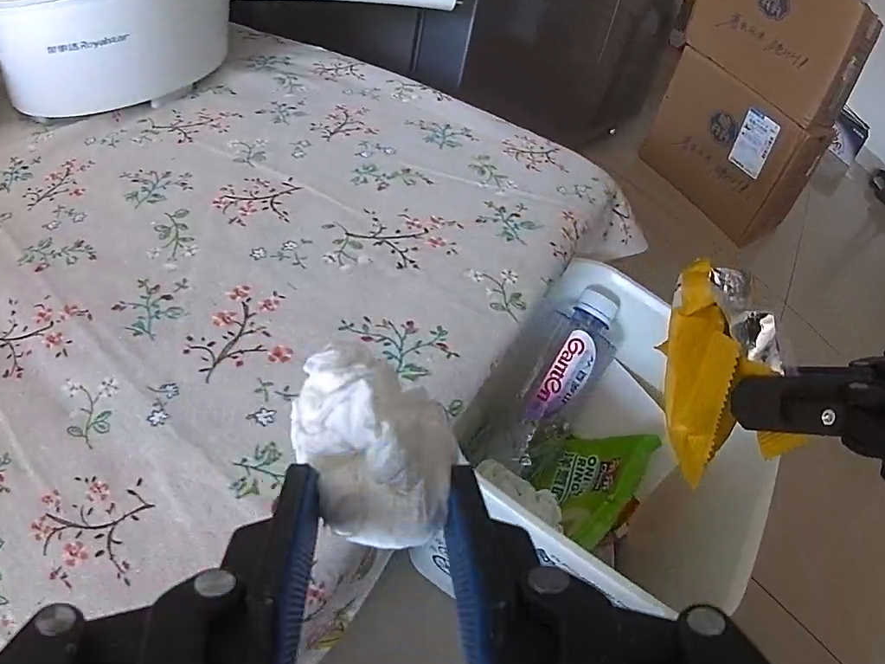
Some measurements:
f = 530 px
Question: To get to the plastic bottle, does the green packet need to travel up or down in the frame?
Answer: up

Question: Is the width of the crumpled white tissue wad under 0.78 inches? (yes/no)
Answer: no

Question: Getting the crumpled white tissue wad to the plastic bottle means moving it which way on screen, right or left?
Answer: right

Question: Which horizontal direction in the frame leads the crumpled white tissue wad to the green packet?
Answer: right

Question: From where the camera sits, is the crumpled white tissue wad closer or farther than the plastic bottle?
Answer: closer

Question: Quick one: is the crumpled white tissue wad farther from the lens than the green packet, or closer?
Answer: closer

